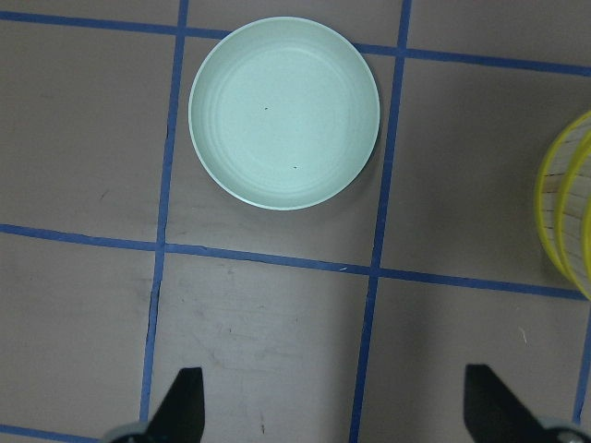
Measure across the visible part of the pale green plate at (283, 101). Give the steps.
Actual span ≈ 20.1 cm
Edge pixels: (188, 113), (379, 113)
Span in pixels = 379 - 188 = 191 px
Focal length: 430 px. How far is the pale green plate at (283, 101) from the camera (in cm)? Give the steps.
Distance from the camera = focal length × actual span / span in pixels = 430 × 20.1 / 191 = 45.3 cm
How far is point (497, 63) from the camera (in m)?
0.457
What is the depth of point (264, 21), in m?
0.441
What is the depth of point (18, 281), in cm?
49.3
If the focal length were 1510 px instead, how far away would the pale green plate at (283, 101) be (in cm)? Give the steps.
Distance from the camera = focal length × actual span / span in pixels = 1510 × 20.1 / 191 = 158.9 cm
